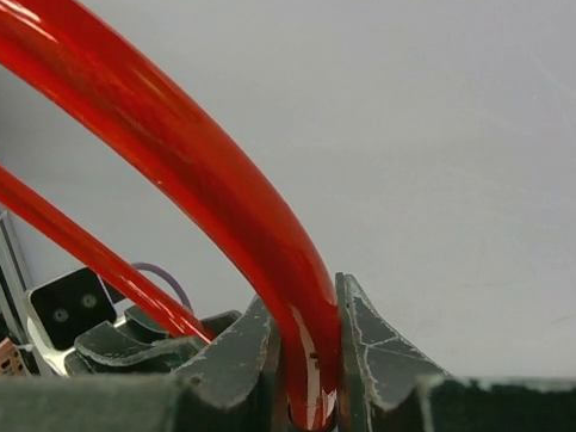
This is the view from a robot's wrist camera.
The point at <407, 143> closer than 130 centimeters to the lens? yes
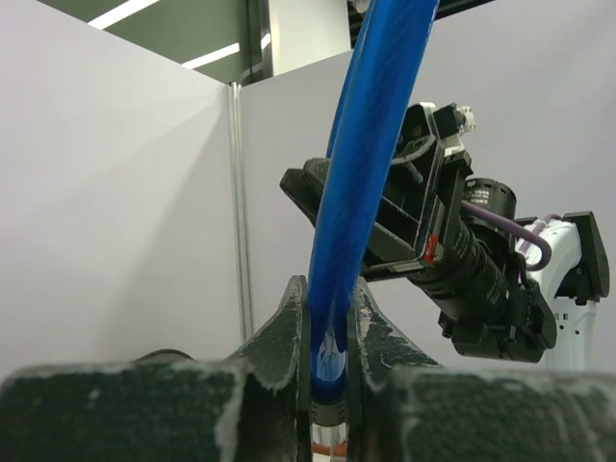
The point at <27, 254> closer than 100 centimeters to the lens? yes
